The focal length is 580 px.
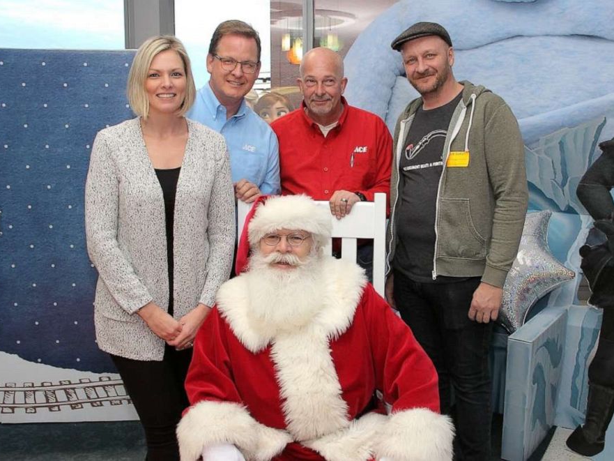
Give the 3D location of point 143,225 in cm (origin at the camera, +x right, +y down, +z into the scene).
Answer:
(-43, -1, 154)

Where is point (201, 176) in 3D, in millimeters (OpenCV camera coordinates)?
(-291, -147, 1592)

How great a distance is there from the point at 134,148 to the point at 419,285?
3.36ft

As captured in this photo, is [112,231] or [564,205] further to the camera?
[564,205]

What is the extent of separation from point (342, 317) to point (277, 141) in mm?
826

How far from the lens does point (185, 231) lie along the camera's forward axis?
1580 millimetres

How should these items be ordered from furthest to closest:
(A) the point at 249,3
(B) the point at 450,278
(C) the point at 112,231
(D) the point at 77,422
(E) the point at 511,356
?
(A) the point at 249,3 → (D) the point at 77,422 → (E) the point at 511,356 → (B) the point at 450,278 → (C) the point at 112,231

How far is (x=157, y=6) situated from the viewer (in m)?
3.30

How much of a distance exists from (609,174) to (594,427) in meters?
1.09

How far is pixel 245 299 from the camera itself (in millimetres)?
1556

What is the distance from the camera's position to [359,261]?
6.96 feet

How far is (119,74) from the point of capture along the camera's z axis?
2.41 meters

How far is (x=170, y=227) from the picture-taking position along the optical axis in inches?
62.2

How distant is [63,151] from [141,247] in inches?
43.1

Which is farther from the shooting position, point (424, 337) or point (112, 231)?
point (424, 337)

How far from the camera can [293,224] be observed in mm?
1474

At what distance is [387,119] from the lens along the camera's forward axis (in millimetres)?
3053

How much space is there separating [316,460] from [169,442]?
0.47m

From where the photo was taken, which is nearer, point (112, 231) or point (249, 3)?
point (112, 231)

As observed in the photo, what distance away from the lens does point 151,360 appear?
1.61m

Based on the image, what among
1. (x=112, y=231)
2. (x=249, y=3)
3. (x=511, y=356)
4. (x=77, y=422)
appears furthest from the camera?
(x=249, y=3)

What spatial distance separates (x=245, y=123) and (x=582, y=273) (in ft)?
5.35

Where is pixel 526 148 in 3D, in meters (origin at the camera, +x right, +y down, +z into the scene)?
(1.02, -0.38, 2.67)
